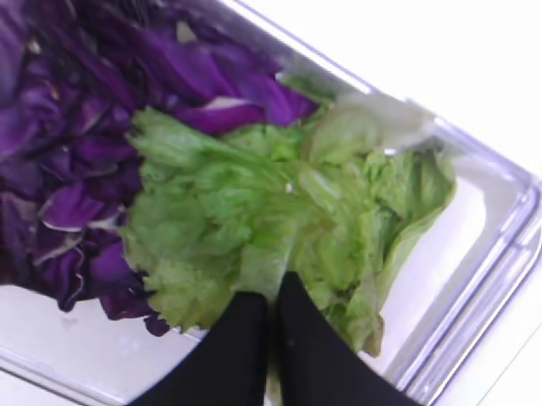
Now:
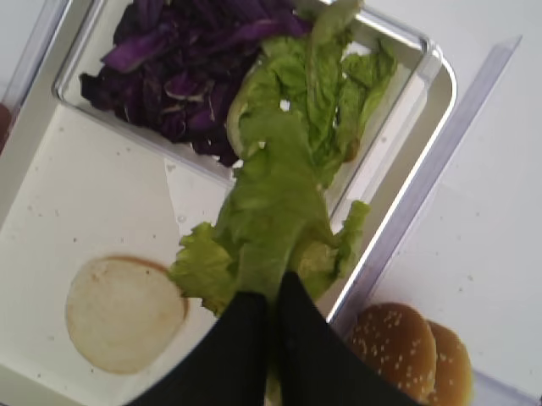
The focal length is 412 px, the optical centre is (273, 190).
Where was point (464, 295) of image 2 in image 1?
out of view
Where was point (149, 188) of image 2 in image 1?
[31, 349]
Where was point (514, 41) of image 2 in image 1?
out of view
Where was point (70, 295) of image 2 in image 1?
out of view
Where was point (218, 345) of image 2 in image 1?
on the gripper
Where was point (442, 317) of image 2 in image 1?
out of view
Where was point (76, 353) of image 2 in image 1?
out of view
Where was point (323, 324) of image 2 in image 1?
on the gripper
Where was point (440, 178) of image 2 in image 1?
[494, 337]
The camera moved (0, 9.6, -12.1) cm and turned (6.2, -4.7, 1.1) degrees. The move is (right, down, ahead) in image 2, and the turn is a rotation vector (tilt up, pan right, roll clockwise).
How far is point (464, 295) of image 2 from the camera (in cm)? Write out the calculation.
Match in image 1: out of view, so can't triangulate
Depth by eye ≈ 30.9 cm
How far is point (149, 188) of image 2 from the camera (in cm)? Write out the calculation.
Match in image 1: (31, 349)
Lens distortion: small
Without the rotation = (31, 349) rotated by (-6.2, 4.7, -1.1) degrees = (68, 399)
Disparity in y = 399 − 188 = 211 px
Pixels from centre = 399 − 190 = 209 px
Depth = (focal length × move down − pixels from centre × move ahead) ÷ disparity = (412 × 9.6 − 209 × (-12.1)) ÷ 211 = (3955.2 − (-2528.9)) ÷ 211 = 6484.1 ÷ 211 = 30.7 cm
